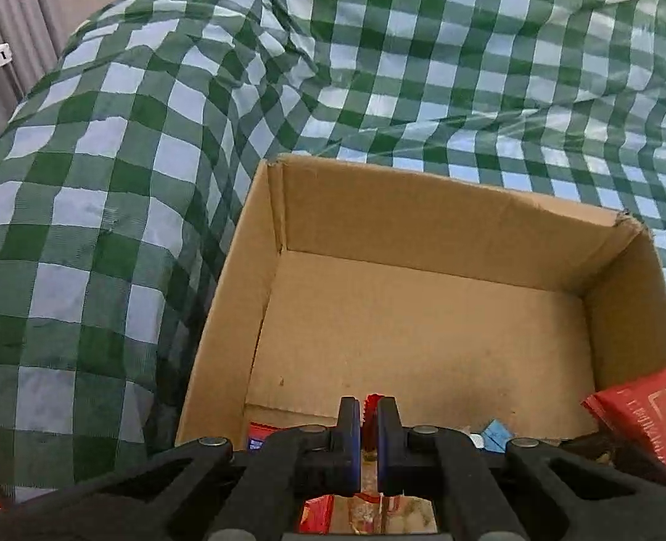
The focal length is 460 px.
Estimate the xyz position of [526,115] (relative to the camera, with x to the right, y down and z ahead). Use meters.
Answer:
(0.225, -0.188, 0.489)

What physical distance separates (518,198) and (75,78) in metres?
0.34

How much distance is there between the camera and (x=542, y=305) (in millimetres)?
355

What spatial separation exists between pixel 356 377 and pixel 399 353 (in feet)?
0.12

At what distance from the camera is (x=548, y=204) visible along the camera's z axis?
0.29 m

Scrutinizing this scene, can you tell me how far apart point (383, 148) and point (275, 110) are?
0.402 feet

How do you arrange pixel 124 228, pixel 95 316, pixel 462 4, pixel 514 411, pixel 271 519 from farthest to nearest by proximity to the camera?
pixel 462 4, pixel 514 411, pixel 124 228, pixel 95 316, pixel 271 519

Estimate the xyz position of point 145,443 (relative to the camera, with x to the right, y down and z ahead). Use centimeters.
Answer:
(-10.3, 9.2, 22.1)

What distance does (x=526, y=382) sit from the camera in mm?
318

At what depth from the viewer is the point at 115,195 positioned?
0.25 m

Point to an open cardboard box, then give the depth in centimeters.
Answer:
(284, 203), 32.6 centimeters

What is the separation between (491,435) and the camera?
289mm

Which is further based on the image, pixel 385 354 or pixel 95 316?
pixel 385 354

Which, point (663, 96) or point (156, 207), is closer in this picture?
point (156, 207)

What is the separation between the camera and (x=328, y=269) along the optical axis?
365 millimetres

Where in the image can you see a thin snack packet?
(370, 399)

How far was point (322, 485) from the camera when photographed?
9.2 cm

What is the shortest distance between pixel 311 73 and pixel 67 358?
1.356 ft

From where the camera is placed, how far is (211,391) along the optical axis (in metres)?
0.23
